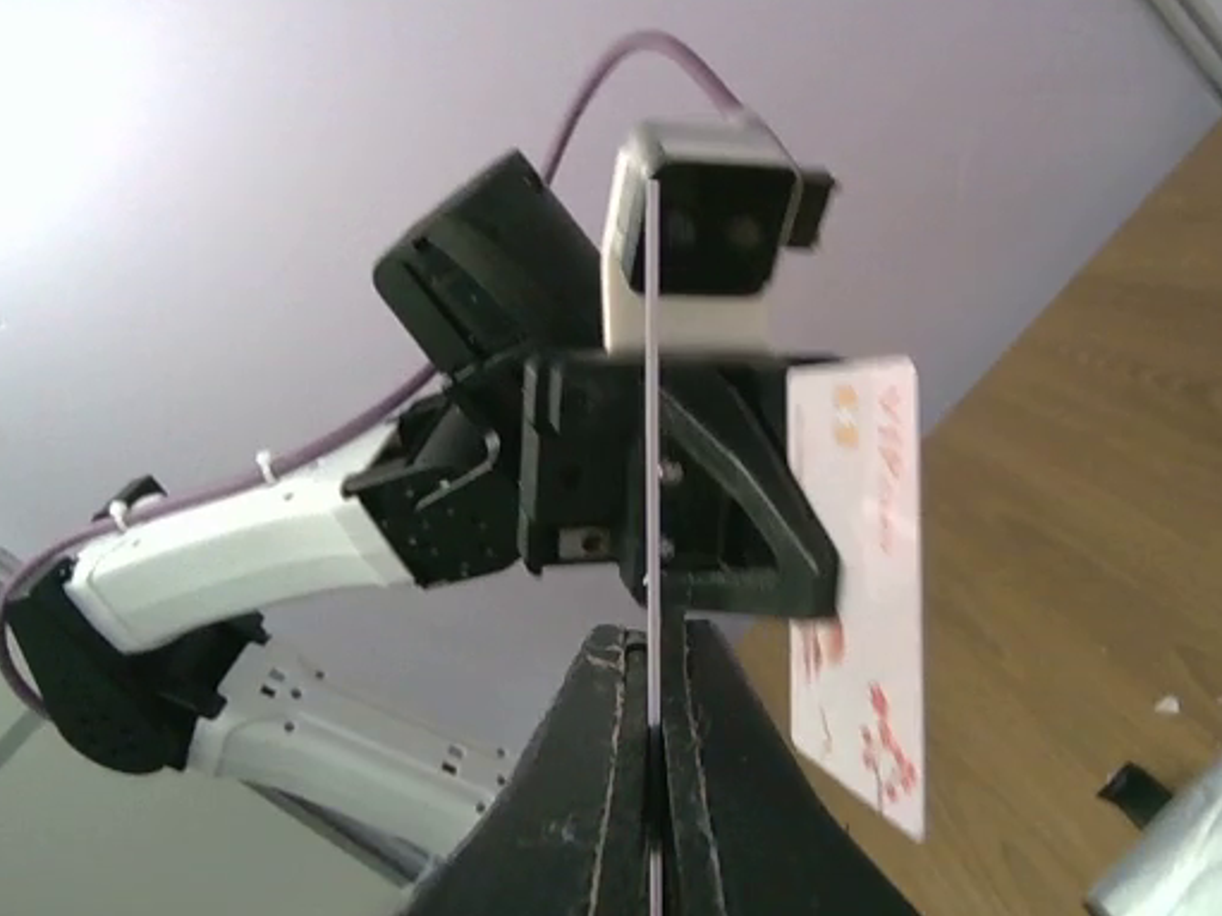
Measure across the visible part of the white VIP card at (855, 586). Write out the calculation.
True span: about 8.6 cm
Edges: (852, 363), (859, 795)
Apparent span = sqrt((859 - 852)^2 + (795 - 363)^2) = 432 px
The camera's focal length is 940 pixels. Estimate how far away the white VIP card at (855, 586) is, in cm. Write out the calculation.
Distance = focal length * true span / apparent span = 940 * 8.6 / 432 = 18.7 cm
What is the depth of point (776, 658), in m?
0.738
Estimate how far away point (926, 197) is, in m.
0.806
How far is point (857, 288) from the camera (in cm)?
80.9
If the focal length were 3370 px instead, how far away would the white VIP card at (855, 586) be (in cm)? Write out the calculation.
Distance = focal length * true span / apparent span = 3370 * 8.6 / 432 = 67.1 cm
